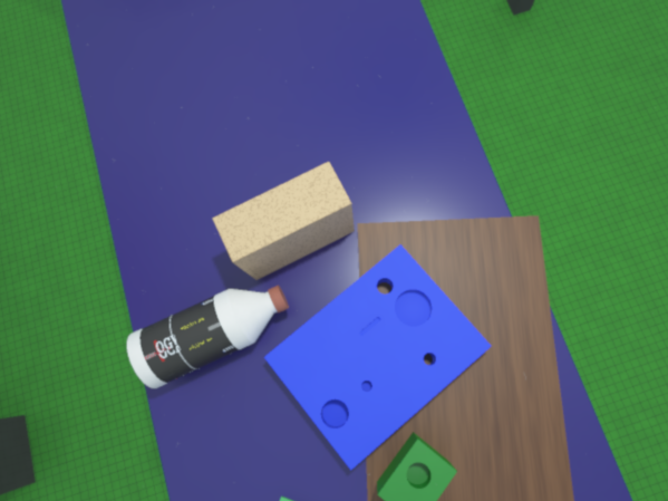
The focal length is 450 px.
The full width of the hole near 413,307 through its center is 4.4 cm.
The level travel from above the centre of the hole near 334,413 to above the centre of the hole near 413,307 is 15.1 cm.
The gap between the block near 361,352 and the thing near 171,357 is 2.1 cm.
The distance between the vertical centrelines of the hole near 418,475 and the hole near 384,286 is 20.7 cm.
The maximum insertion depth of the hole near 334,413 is 2.0 cm.
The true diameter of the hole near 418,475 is 2.6 cm.
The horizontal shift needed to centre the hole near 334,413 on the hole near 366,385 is 4.7 cm.
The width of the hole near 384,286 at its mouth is 2.0 cm.
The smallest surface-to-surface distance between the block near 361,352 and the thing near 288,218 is 5.7 cm.
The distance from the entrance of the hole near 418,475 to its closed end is 1.7 cm.
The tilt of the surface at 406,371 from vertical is 90 deg.
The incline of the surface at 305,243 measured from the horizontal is 90 deg.
